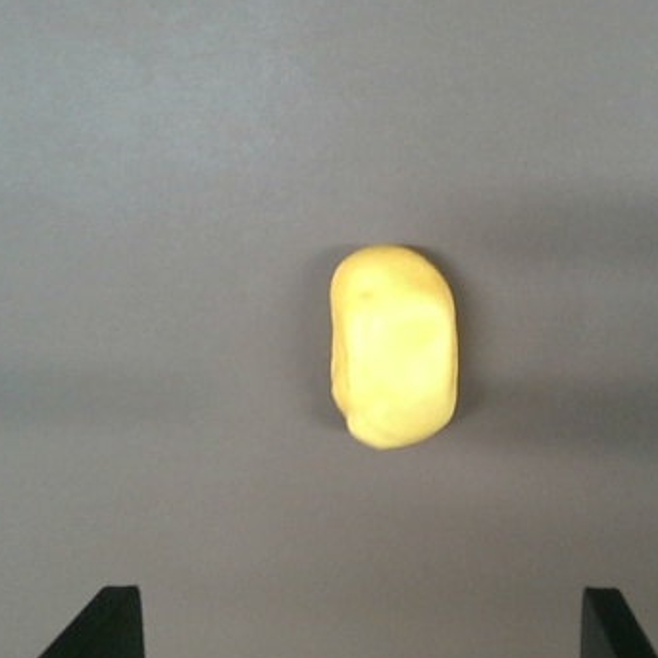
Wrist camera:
Input: Can you estimate how long the potato near x=397, y=349 is?
A) 0.165 meters
B) 0.090 meters
C) 0.558 meters
D) 0.303 meters
Output: B) 0.090 meters
Input: How wide does the potato near x=397, y=349 measure?
A) 0.056 meters
B) 0.105 meters
C) 0.029 meters
Output: A) 0.056 meters
Input: What is the depth value of the potato near x=397, y=349?
A) 0.320 meters
B) 0.198 meters
Output: A) 0.320 meters
